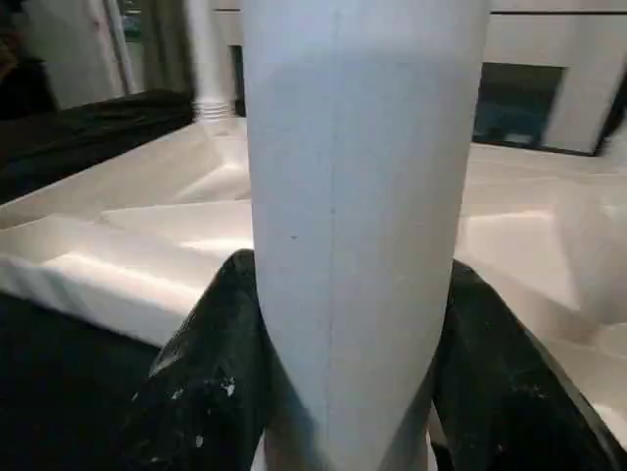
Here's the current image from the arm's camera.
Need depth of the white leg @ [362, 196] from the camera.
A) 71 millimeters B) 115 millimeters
A
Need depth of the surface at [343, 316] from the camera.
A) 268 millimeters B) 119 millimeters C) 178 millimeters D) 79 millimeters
D
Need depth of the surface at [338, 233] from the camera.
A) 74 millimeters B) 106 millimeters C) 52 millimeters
A
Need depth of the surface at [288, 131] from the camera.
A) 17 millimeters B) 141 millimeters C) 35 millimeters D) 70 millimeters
D
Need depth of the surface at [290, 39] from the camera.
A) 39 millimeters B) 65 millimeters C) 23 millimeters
B
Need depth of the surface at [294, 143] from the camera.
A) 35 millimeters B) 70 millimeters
B
